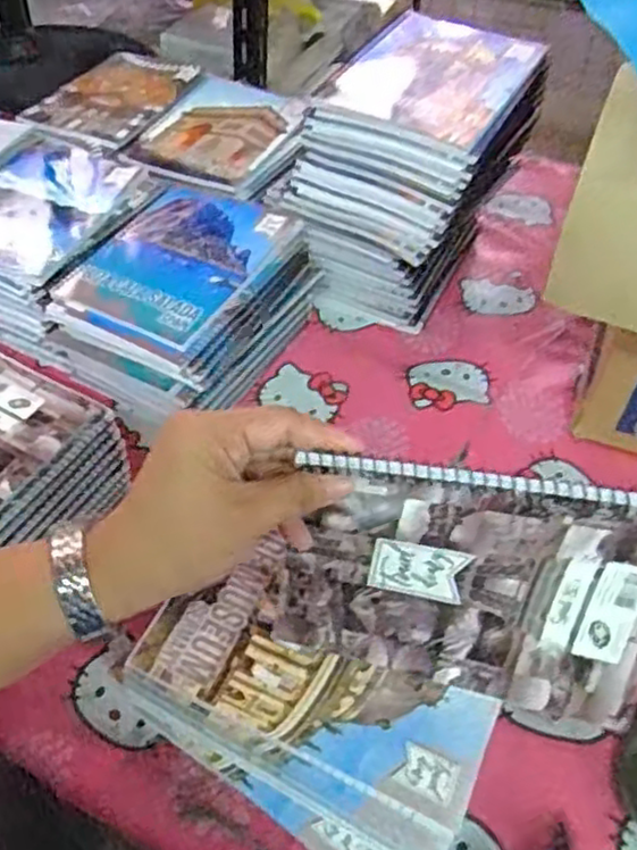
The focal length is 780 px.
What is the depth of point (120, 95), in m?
0.942
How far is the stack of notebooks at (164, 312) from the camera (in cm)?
75.9
